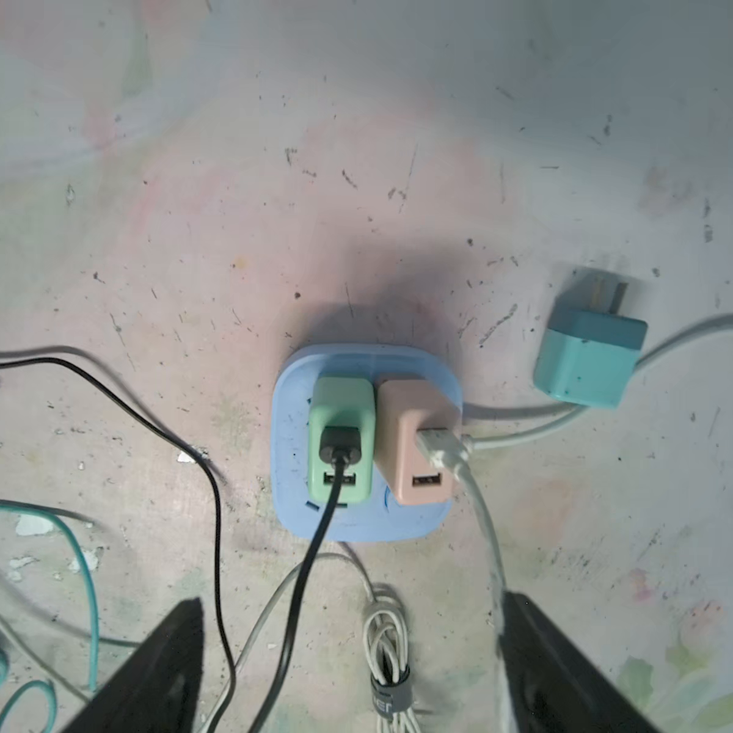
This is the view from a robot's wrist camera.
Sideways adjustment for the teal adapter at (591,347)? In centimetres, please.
Seen from the wrist camera, the teal adapter at (591,347) is offset from the fingertips by 12.5 cm right.
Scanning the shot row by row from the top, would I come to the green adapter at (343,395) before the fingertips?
Yes.
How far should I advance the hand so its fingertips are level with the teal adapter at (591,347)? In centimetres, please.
The forward distance from the fingertips along the gripper's axis to the teal adapter at (591,347) is 13.4 cm.
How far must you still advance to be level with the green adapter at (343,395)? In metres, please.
The approach-axis offset between the TCP and the green adapter at (343,395) is 0.087 m.
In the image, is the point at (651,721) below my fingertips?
Yes.
